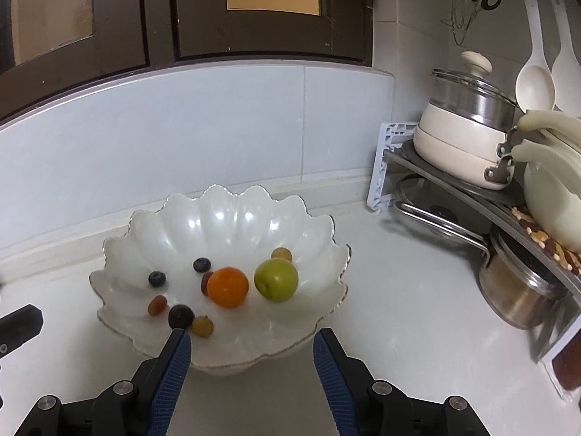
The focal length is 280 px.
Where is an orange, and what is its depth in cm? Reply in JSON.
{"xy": [229, 282], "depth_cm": 29.2}
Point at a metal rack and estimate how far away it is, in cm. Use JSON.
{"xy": [401, 132], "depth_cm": 36.3}
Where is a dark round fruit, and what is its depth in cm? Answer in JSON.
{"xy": [181, 316], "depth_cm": 27.5}
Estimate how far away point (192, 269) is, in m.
0.358
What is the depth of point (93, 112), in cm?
28.0
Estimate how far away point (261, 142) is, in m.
0.388
